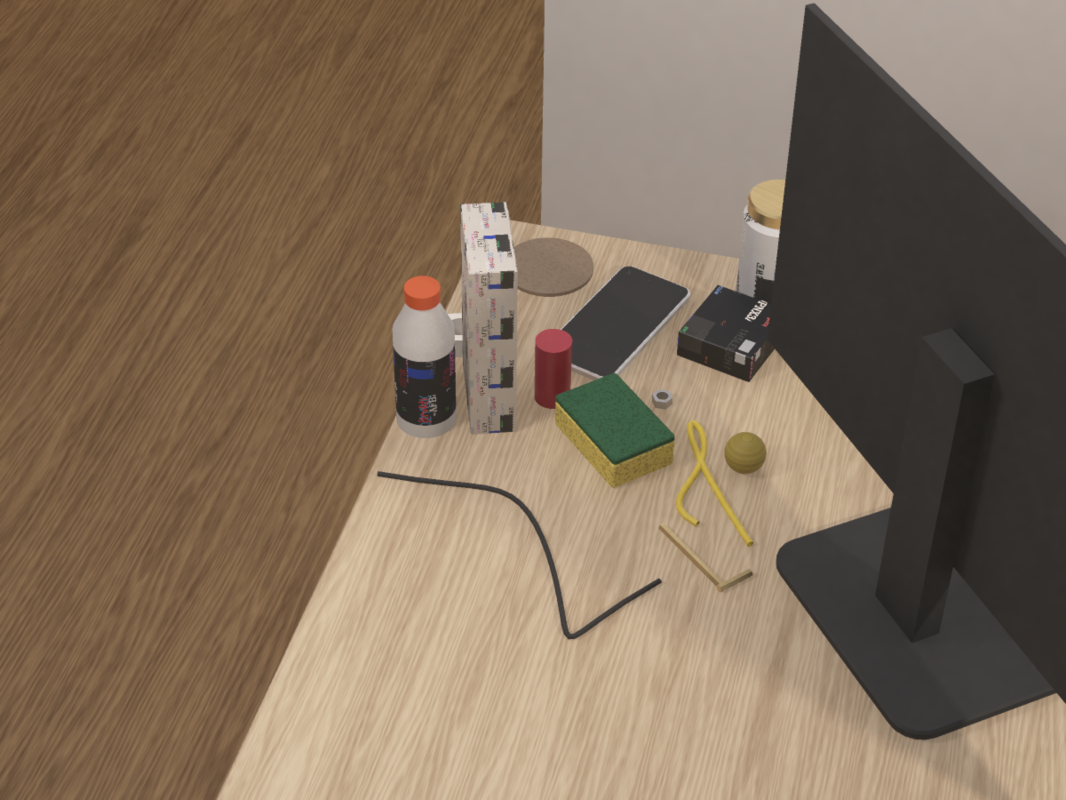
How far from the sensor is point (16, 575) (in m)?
2.903

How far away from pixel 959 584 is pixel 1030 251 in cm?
38.8

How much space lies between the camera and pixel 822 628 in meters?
1.613

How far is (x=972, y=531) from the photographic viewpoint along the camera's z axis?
4.976 feet

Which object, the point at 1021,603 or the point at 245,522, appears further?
the point at 245,522

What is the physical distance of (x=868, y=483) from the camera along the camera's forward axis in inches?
68.74

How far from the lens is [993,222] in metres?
1.378

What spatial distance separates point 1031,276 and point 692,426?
1.602 feet

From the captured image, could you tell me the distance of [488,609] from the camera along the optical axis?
1.633 metres

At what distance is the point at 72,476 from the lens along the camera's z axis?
10.018ft

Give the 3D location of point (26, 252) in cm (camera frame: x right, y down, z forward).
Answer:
(-85.8, -25.0, 345.9)

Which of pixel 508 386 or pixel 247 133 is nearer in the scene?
pixel 508 386

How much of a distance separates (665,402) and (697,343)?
0.072m

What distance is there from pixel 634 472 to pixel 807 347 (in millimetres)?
182

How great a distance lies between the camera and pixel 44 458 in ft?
10.114

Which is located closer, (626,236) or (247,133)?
(626,236)

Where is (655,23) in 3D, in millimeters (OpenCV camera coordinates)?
(127, -391, 2126)
